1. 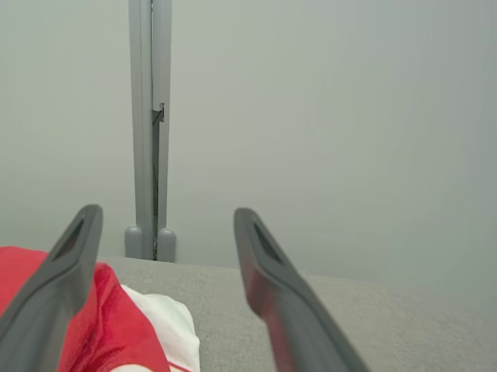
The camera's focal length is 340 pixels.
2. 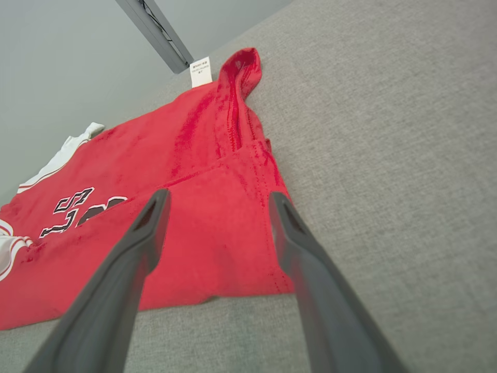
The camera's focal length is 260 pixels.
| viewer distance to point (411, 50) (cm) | 18.5 |
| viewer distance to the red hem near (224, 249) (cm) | 15.8 |
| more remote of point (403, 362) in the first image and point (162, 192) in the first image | point (162, 192) in the first image |
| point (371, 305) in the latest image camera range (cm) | 12.3 |
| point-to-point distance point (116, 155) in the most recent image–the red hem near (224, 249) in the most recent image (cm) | 18.3 |
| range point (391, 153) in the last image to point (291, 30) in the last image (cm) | 18.7 |
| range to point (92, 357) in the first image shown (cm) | 20.6 |
